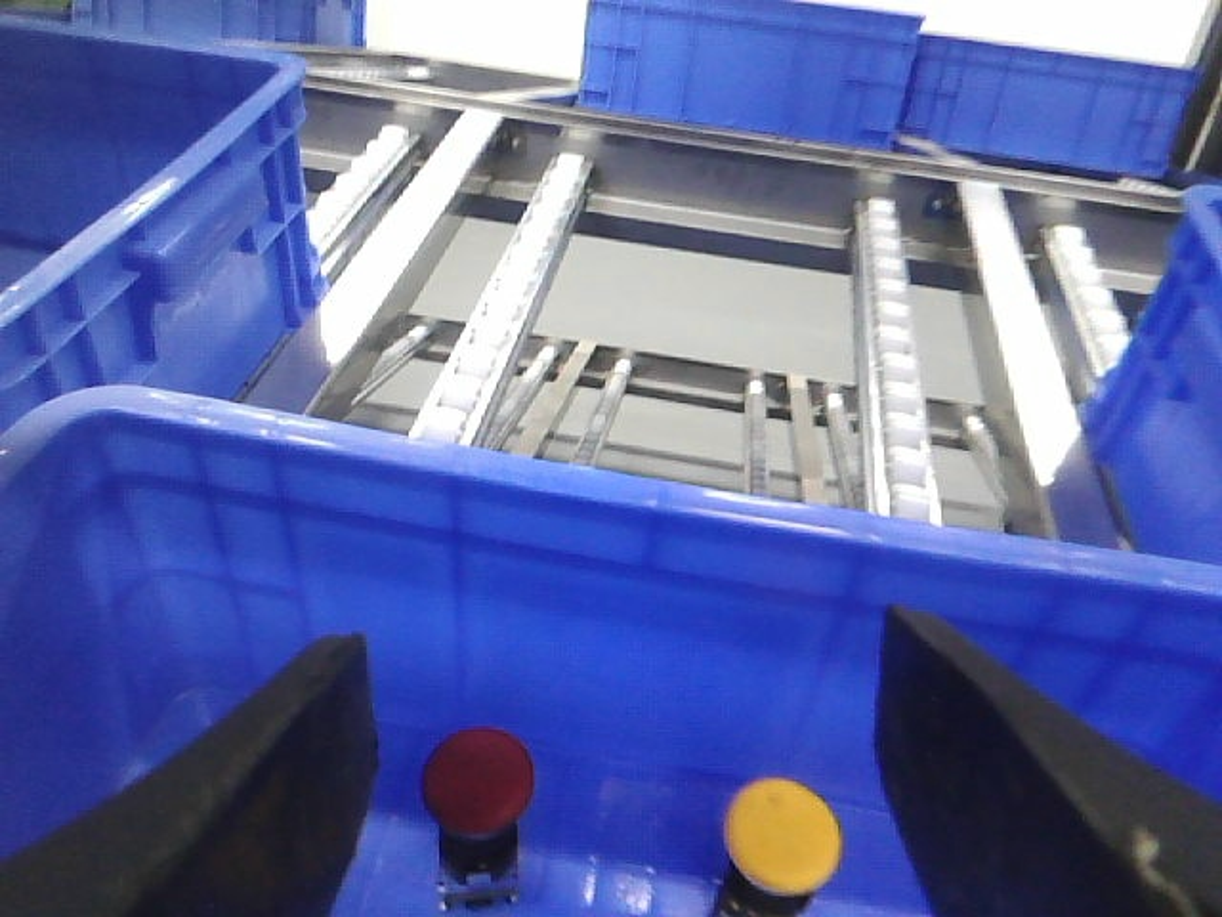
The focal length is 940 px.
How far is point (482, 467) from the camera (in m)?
0.318
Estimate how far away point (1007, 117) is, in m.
1.549
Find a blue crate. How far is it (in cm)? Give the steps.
Pixel: (812, 71)
Edge pixels: (586, 43), (906, 83)
Span in pixels = √((906 - 586)² + (83 - 43)²) = 322 px
Real span ≈ 42.2 cm
Depth = focal length × real span / span in pixels = 940 × 42.2 / 322 = 123.2 cm
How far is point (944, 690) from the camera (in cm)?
9.6
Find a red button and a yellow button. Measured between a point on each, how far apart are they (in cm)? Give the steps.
Red button: at (478, 784), depth ≈ 32.4 cm
Yellow button: at (783, 831), depth ≈ 31.8 cm
Offset in the image plane ≈ 10.4 cm
Depth offset = 32.4 - 31.8 = 0.6 cm
Straight-line distance = √(offset in the image plane² + depth offset²) = √(10.4² + 0.6²) = 10.4 cm
